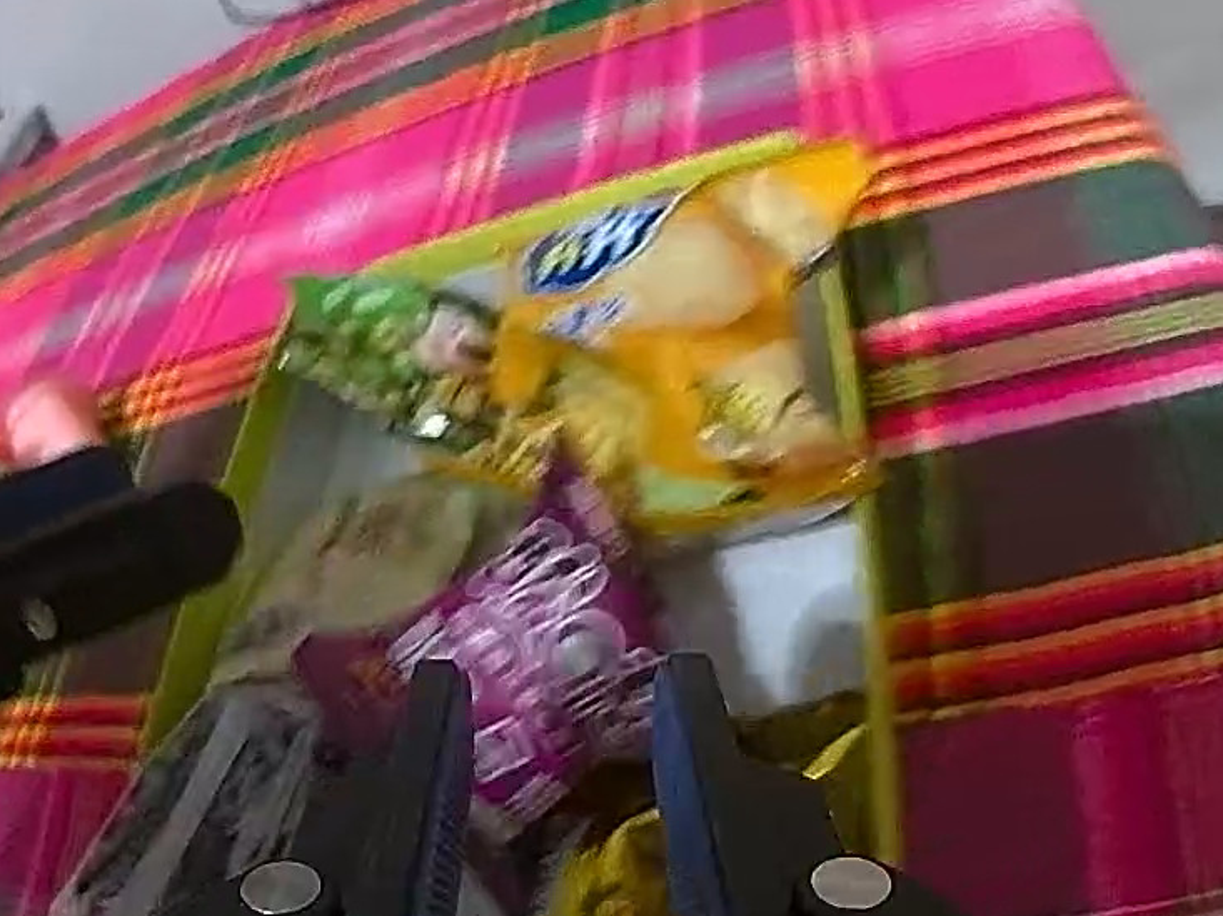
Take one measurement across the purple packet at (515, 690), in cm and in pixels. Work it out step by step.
True size: about 3.8 cm
Endpoints: (445, 590), (578, 780)
Apparent size = sqrt((578 - 445)^2 + (780 - 590)^2) = 232 px
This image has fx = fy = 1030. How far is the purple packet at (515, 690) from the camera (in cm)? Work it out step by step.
Depth = focal length * true size / apparent size = 1030 * 3.8 / 232 = 16.9 cm
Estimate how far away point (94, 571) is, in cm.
14.3
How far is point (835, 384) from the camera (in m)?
0.181
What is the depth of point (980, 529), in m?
0.188
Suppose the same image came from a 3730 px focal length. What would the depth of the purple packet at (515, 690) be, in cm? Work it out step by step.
Depth = focal length * true size / apparent size = 3730 * 3.8 / 232 = 61.1 cm
